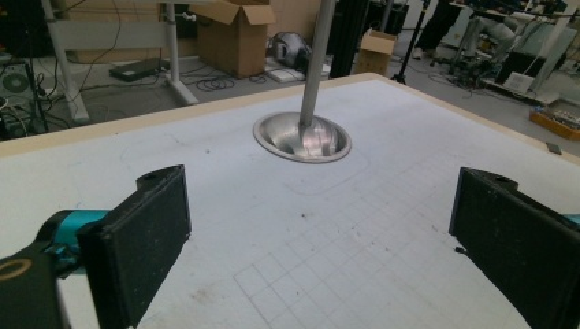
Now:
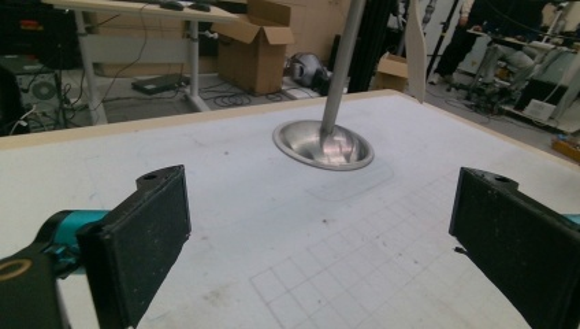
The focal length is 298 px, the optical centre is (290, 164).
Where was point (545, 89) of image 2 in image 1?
[524, 62]
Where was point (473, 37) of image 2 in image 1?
[457, 10]
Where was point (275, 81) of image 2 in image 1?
[258, 62]
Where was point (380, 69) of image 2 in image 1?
[364, 46]
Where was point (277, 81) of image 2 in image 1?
[259, 62]
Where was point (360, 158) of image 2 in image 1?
[338, 149]
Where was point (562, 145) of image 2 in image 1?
[539, 117]
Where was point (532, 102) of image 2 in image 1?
[512, 74]
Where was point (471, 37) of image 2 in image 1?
[454, 10]
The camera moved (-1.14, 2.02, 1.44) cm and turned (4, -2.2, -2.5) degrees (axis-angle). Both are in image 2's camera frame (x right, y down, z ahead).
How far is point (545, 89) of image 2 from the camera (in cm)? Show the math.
Same point in image 1: (524, 62)
Lens distortion: small
Corrected for the turn = (524, 62) rotated by (-4, 2.2, 2.5) degrees = (542, 92)
Parallax in x = 542 - 545 = -3 px, too small to triangulate
Estimated depth ≈ 282.3 cm
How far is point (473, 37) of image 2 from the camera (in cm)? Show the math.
Same point in image 1: (457, 10)
Lens distortion: small
Corrected for the turn = (457, 10) rotated by (-4, 2.2, 2.5) degrees = (473, 40)
Parallax in y = 40 - 37 = 3 px, too small to triangulate
Estimated depth ≈ 332.2 cm
